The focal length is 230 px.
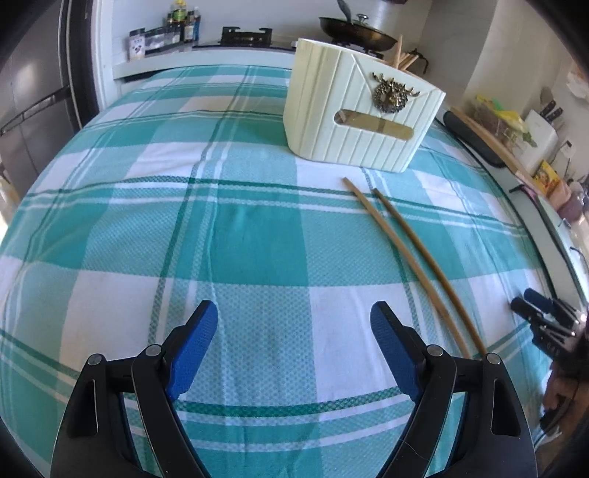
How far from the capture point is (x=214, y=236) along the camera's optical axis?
0.16 meters

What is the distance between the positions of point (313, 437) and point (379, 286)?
11.3 centimetres

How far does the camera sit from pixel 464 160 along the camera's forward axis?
38.2 cm

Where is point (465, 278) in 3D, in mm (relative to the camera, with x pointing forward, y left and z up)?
(179, -175, -35)

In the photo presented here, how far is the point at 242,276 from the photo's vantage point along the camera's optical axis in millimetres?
145

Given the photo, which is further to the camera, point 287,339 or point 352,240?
point 352,240

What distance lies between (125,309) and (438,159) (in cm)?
46.9

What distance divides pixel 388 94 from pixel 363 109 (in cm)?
3.0

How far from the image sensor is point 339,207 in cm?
20.0

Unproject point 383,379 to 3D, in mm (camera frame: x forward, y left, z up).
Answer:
(117, -57, -86)

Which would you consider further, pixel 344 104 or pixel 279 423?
pixel 344 104

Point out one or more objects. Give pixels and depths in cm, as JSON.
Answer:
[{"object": "green-and-white checked cloth", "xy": [183, 228], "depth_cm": 15.7}, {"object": "cream ribbed utensil holder", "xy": [361, 110], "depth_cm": 18.7}]

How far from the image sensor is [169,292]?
5.00 inches

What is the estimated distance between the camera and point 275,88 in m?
0.38

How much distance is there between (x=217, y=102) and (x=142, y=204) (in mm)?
242

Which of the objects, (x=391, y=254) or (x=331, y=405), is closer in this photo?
(x=331, y=405)

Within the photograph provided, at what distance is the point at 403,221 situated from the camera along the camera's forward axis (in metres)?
0.20

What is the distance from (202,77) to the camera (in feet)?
1.30
